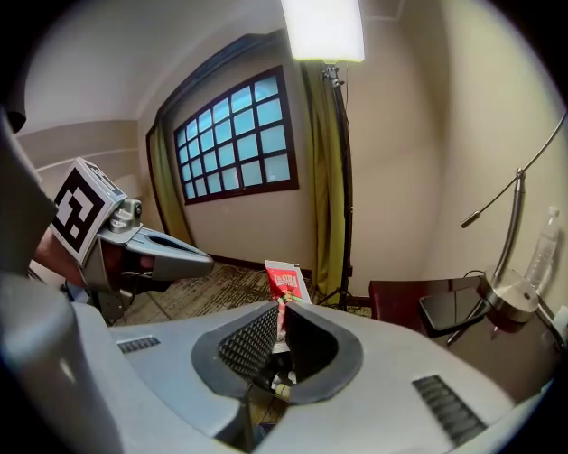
> Report the point-to-point distance between the packet at (284, 281) and point (271, 178). (in cm)
119.2
> At what distance from the camera does the packet at (284, 281) appear? (in cm)
11.9
> Please tell me the depth of point (268, 118) as seen from the camera. (in cm)
102.3
> Tell me how much more distant point (214, 228) is than point (234, 163). (in cm)
39.0
> What distance separates point (367, 170) from the camera? (in cm)
67.4
